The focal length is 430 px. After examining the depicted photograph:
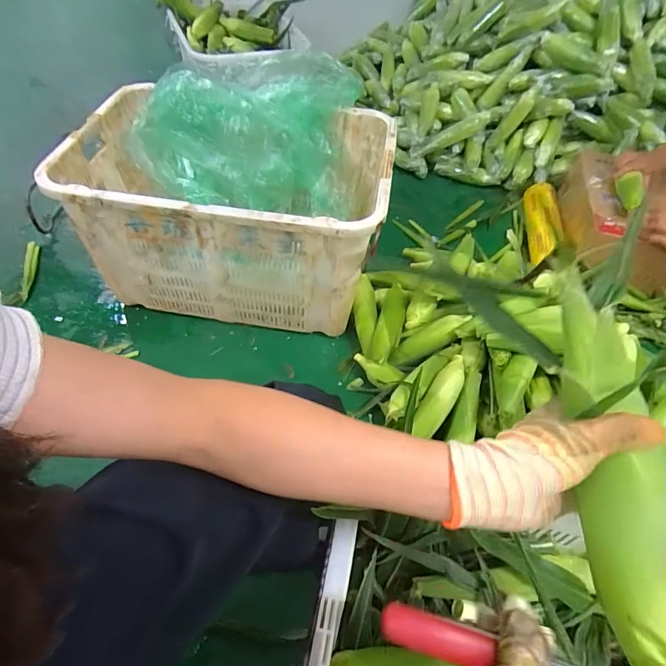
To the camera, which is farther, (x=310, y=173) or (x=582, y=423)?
(x=310, y=173)

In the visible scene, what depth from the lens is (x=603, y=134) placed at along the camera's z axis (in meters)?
1.523

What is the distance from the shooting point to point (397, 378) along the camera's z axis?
0.939 meters

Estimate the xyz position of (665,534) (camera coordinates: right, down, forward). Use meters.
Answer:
(0.208, 0.127, 0.273)

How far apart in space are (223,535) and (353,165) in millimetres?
961

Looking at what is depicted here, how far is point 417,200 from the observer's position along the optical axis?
1.565 meters

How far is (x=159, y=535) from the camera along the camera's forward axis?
1.144ft

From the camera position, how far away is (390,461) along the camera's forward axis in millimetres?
303

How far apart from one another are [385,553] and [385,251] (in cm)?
95.3

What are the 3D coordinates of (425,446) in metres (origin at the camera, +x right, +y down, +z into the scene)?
(0.067, 0.083, 0.311)

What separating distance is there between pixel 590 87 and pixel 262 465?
1.689 m

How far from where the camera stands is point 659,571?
269 millimetres

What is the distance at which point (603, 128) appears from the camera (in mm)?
1528

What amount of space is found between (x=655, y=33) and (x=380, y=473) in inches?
75.09

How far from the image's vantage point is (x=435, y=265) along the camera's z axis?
3.987 feet

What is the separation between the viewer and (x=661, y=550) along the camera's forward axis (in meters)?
0.271

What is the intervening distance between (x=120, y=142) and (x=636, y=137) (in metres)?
1.516

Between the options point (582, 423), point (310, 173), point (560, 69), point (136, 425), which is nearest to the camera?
point (136, 425)

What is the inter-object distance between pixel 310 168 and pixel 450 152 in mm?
754

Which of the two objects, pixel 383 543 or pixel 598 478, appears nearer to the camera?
pixel 598 478

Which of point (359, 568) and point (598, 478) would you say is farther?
point (359, 568)

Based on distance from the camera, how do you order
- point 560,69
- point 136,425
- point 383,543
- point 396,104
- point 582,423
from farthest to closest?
point 396,104
point 560,69
point 383,543
point 582,423
point 136,425

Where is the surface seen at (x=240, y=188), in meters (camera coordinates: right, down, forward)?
(-0.218, -0.336, 1.013)
